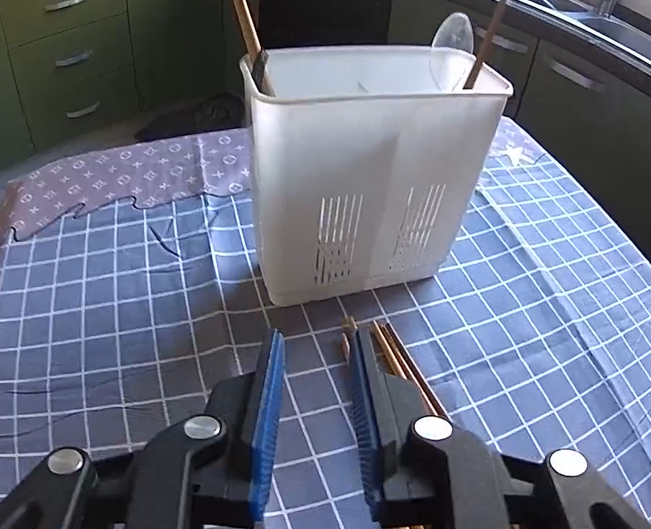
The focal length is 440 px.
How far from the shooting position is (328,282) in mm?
295

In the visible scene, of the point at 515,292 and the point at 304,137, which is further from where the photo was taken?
the point at 515,292

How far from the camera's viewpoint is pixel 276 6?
50.88 inches

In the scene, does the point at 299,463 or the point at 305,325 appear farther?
the point at 305,325

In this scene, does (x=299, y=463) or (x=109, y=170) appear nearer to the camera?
(x=299, y=463)

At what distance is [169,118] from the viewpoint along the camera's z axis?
5.699ft

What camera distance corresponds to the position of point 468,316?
31.1 cm

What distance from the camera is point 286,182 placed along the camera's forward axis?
0.220 meters

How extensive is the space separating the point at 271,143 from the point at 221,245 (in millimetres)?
153

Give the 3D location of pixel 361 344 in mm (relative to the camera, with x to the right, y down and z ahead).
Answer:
(10, 21, 115)

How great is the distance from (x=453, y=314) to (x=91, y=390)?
252mm

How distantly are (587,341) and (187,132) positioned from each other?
1.686m

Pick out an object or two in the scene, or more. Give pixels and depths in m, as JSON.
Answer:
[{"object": "table", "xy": [103, 282], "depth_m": 0.304}, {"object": "white slotted utensil caddy", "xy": [376, 166], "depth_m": 0.228}, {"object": "spoon", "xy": [452, 33], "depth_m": 0.235}]

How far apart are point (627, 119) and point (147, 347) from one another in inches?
32.78

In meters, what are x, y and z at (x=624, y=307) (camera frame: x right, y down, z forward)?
(0.262, 0.042, 0.323)

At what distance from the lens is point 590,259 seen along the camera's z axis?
36.0 centimetres

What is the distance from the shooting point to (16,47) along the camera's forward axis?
1111mm

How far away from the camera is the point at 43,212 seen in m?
0.349
